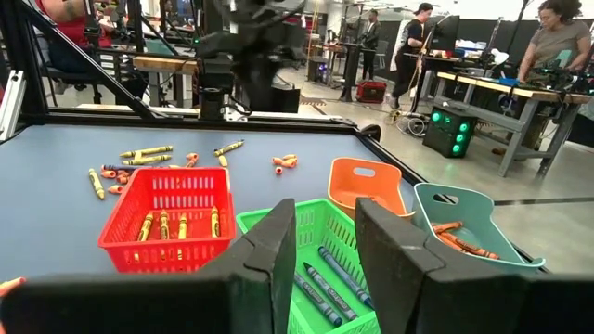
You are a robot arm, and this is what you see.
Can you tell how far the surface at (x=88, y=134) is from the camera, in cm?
Approximately 60.9 centimeters.
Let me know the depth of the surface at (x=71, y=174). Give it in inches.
Depth: 17.9 inches.
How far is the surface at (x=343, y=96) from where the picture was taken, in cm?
Close to 510.3 centimeters.
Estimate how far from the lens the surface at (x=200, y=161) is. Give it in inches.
Its depth is about 21.6 inches.
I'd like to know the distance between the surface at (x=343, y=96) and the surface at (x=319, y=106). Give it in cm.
That's roughly 71.1 centimeters.
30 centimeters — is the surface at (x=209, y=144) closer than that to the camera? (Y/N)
N
